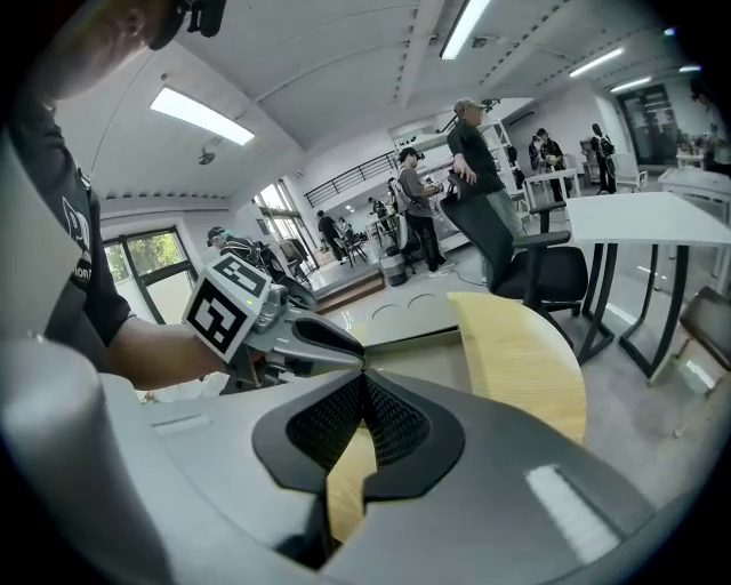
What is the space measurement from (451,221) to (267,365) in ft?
3.22

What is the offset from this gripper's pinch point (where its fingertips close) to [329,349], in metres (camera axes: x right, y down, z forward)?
(-0.033, 0.015, 0.073)

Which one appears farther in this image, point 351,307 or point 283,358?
point 351,307

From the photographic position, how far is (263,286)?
171 mm

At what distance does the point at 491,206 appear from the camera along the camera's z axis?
1005 millimetres

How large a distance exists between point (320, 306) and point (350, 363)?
9.846 ft

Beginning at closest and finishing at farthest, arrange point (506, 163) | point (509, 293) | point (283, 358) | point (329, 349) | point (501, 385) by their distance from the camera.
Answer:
point (283, 358) < point (329, 349) < point (501, 385) < point (509, 293) < point (506, 163)

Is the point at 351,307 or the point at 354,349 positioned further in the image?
the point at 351,307

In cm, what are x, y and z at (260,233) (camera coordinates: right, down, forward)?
(-258.0, -129.9, 376.9)

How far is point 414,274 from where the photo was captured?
2719 mm

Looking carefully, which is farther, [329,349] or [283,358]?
[329,349]

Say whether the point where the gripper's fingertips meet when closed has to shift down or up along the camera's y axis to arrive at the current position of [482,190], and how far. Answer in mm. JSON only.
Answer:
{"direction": "up", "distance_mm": 692}

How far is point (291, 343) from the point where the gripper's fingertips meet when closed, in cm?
8.8

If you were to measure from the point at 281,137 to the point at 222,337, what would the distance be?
9.954 feet

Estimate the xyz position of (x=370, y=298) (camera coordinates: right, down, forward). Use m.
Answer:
(0.071, 0.191, 2.657)

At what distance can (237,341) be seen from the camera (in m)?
0.13

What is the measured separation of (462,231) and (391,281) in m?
1.85

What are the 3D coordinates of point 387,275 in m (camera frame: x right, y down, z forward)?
(0.341, -0.166, 2.681)

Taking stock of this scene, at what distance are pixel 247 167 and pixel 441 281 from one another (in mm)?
3569

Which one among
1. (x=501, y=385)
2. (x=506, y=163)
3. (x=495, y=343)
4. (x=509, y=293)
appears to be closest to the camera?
(x=501, y=385)

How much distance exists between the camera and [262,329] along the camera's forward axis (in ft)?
0.49

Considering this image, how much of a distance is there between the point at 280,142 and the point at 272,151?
249 mm

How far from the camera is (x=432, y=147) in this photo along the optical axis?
2434 mm

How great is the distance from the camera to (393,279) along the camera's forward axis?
103.18 inches

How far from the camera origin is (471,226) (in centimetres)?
83.1

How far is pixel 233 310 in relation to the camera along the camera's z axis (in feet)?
0.40

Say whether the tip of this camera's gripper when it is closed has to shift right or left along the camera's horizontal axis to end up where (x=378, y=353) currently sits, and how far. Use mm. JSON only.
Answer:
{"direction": "right", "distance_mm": 37}
